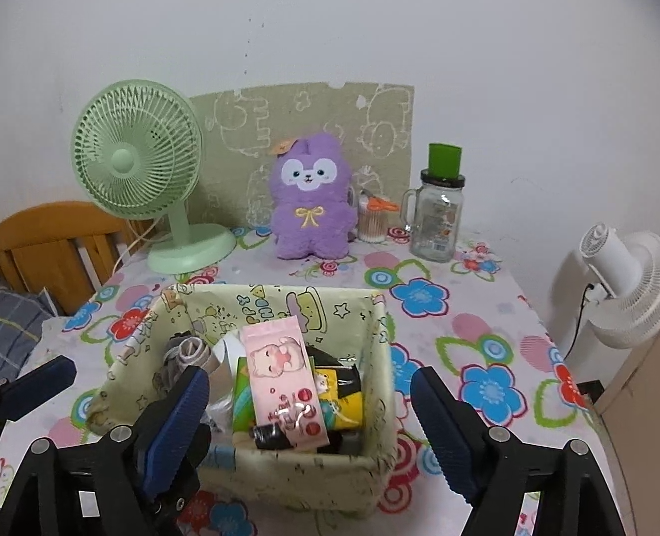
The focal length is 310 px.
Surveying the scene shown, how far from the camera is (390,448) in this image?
0.14m

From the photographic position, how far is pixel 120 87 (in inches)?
11.31

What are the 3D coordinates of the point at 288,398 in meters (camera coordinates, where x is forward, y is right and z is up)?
(0.173, -0.025, -0.079)

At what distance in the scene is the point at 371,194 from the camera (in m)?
0.59

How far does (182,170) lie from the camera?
1.238 ft

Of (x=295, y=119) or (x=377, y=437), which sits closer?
(x=377, y=437)

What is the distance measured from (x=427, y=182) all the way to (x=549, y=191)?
367 millimetres

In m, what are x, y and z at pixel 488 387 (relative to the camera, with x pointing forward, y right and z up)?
(0.273, 0.167, -0.121)

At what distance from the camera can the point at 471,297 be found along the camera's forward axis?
0.41 metres

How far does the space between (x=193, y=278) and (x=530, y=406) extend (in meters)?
0.50

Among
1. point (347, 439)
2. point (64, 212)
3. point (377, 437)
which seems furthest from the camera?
point (64, 212)

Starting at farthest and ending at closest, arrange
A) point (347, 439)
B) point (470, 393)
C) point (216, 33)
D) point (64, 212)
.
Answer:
1. point (64, 212)
2. point (216, 33)
3. point (470, 393)
4. point (347, 439)

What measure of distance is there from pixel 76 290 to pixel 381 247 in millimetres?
881

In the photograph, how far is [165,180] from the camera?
1.211 feet

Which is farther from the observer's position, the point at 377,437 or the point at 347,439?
the point at 347,439

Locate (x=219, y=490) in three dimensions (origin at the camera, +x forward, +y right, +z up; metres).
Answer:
(0.166, -0.076, -0.157)

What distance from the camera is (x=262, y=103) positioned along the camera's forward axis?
50.6 centimetres

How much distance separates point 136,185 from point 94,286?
0.59 metres

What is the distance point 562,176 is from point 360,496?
2.388 ft

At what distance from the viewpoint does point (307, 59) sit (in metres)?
0.46

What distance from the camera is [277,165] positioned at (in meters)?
0.50

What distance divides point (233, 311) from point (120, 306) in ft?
0.88

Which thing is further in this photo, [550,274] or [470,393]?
[550,274]
